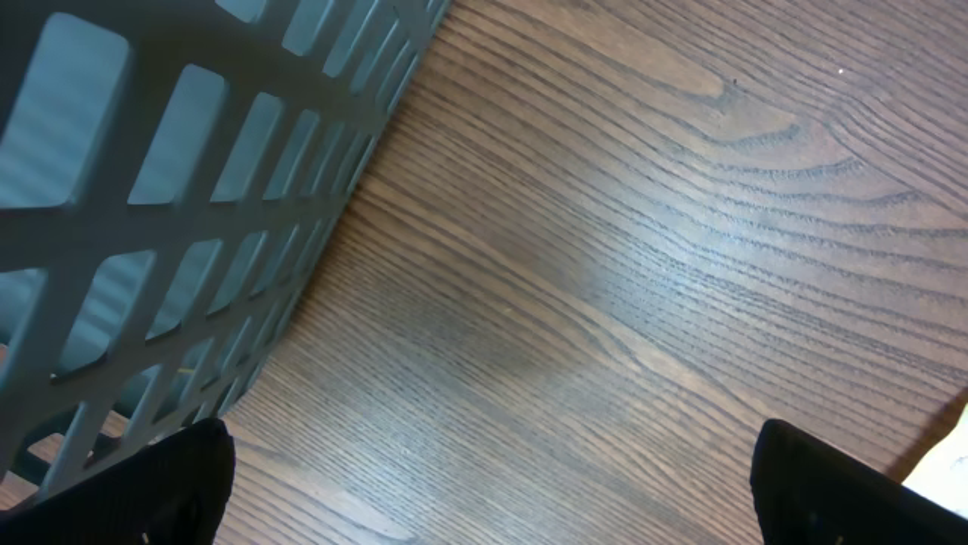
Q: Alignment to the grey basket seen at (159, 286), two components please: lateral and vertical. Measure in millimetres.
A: 76 left; 19 up
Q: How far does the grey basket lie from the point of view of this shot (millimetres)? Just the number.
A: 114
